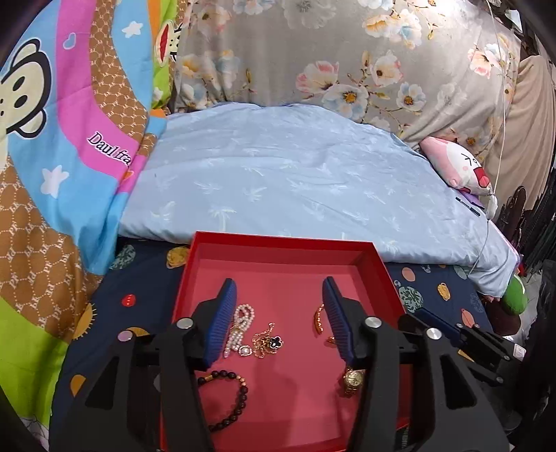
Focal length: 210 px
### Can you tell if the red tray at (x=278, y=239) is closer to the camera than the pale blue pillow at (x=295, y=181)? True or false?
true

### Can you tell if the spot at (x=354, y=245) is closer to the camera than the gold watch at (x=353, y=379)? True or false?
false

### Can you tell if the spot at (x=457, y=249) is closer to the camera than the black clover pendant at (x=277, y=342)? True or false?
false

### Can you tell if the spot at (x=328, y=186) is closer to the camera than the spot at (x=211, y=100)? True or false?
true

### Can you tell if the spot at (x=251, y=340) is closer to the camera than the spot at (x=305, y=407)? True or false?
false

